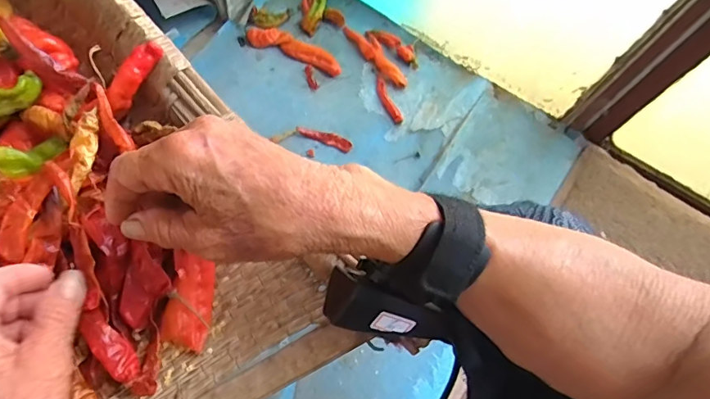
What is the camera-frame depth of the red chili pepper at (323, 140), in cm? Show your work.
Edge pixels: (298, 126), (352, 148)
Actual span across the view: about 10.5 cm
Apparent span = sqrt((352 - 298)^2 + (148 - 126)^2) = 58 px
Focal length: about 470 px
Distance = focal length * actual span / apparent span = 470 * 10.5 / 58 = 85.1 cm
